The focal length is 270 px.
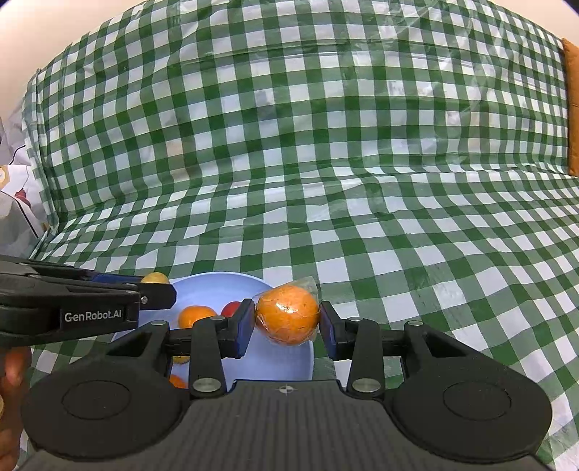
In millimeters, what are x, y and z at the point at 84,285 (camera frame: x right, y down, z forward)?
(-93, 20, 97)

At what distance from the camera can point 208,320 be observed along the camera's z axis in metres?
0.094

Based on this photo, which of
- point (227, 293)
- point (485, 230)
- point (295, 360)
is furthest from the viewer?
point (485, 230)

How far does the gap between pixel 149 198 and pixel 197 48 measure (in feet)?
1.003

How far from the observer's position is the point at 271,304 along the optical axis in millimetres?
136

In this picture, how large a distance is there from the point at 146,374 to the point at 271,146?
1.531 ft

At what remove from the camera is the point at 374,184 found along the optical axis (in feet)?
1.310

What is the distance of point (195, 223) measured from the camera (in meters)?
0.407

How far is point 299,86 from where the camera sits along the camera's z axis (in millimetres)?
422

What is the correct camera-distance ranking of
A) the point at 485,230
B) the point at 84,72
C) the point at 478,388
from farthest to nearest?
the point at 84,72, the point at 485,230, the point at 478,388

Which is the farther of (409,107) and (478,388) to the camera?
(409,107)

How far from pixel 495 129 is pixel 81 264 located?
0.852 meters

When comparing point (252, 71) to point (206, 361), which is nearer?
point (206, 361)

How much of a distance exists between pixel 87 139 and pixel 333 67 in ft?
1.682

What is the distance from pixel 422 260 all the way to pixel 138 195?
517mm

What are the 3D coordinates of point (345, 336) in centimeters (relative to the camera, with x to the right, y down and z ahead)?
(2.1, 3.5, 9.5)

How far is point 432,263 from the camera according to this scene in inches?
11.03

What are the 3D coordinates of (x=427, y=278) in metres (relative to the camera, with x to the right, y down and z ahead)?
(0.155, 0.040, 0.269)

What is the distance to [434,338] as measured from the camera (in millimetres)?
77

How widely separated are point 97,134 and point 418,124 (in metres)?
0.642

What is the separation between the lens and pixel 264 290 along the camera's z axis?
10.34 inches

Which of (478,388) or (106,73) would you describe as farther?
(106,73)

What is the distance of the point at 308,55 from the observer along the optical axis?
39.6 cm
